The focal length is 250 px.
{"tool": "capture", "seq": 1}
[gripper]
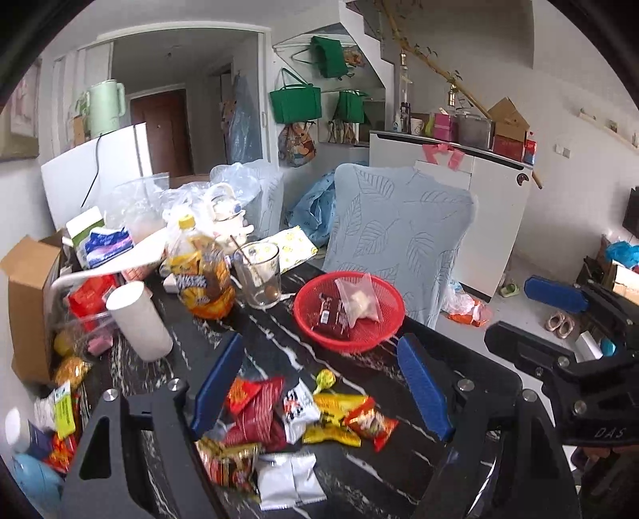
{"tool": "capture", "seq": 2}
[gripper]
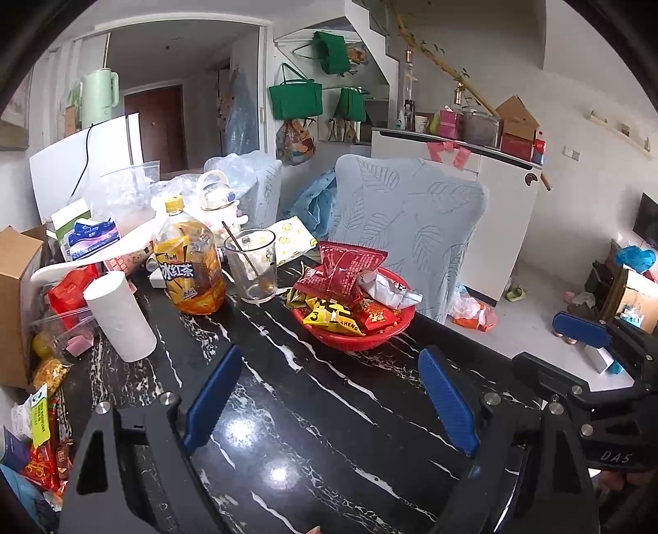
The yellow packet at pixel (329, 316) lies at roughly 294 millimeters from the camera.
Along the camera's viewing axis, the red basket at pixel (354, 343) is 301 millimeters out.
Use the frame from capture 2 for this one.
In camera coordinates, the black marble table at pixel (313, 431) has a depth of 245 millimeters.
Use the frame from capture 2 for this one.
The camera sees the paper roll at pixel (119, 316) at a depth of 259 millimeters.
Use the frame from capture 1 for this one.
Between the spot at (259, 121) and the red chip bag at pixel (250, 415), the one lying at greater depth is the spot at (259, 121).
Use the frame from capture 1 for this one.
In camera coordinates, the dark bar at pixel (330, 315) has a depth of 402 millimeters.
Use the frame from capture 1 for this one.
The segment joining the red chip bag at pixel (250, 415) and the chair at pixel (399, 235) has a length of 584 millimeters.
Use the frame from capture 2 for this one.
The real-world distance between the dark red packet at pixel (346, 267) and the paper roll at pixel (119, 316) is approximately 325 millimeters.
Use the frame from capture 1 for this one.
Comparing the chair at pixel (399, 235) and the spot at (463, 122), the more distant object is the spot at (463, 122).
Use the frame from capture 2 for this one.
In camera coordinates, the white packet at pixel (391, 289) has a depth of 319 millimeters.
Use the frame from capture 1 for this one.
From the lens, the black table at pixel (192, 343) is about 387 millimeters away.
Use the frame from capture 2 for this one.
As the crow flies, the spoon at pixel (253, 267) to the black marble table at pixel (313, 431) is 253 millimeters.
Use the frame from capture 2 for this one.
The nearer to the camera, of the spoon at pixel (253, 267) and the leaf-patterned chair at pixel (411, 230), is the spoon.
